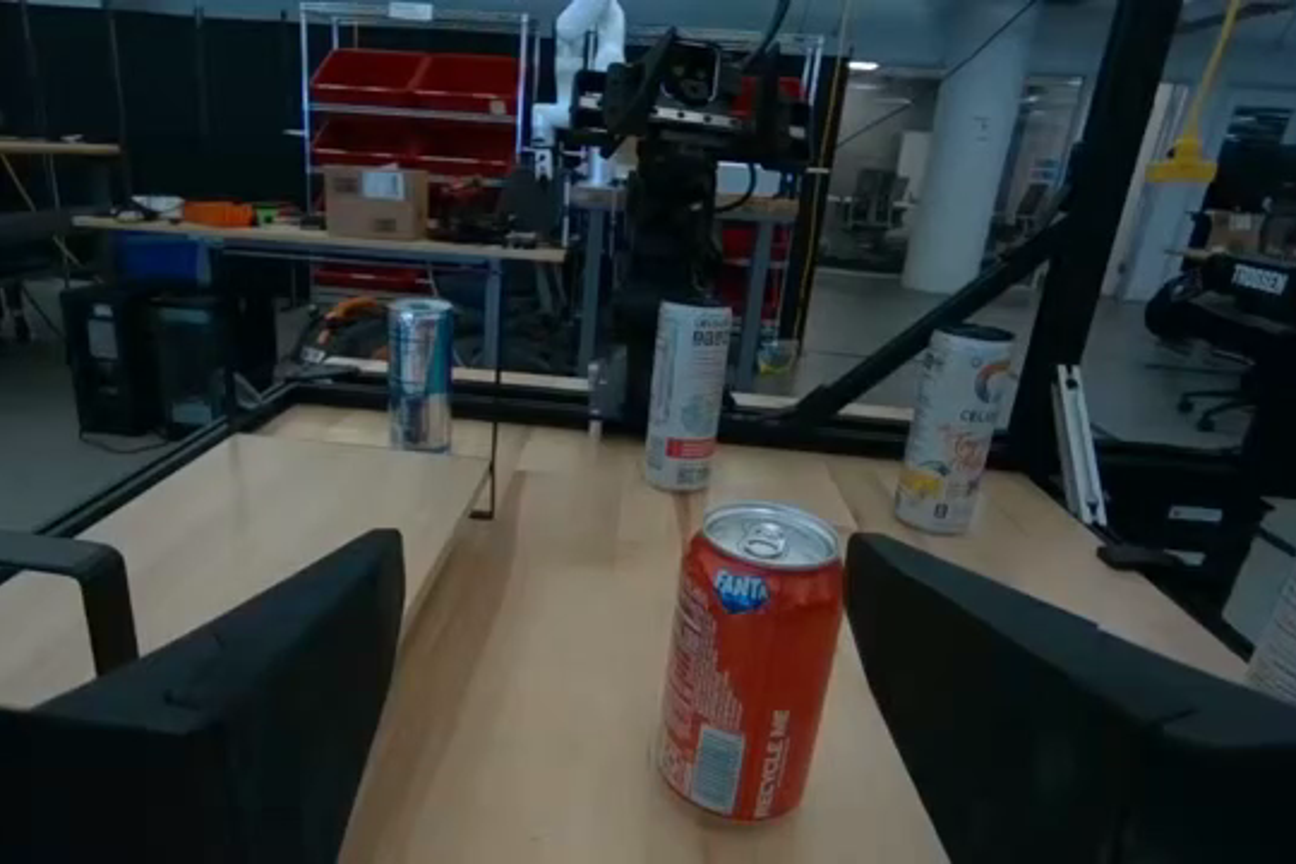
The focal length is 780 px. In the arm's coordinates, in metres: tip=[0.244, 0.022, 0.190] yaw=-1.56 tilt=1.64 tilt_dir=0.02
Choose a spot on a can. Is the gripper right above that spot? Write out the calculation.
Can: pixel (757, 601)
Spot straight below the gripper: below the picture
Offset right in the picture ≈ 0.063 m
Offset up in the picture ≈ 0.155 m
Picture right, in the arm's axes = (cos(yaw), sin(yaw)) = (cos(-1.56), sin(-1.56)) = (0.011, -1.000)
Picture up, in the arm's axes = (-sin(yaw), cos(yaw)) = (1.000, 0.011)
Move = offset right × picture right + offset up × picture up = 0.063 × (0.011, -1.000) + 0.155 × (1.000, 0.011) = (0.156, -0.061) m
New position = tip + move = (0.244, 0.022) + (0.156, -0.061) = (0.400, -0.039) m
Distance to move = √(0.156² + (-0.061)²) = 0.168 m
Lined up (within 0.02 m)? 0.168 ≥ 0.02, so no
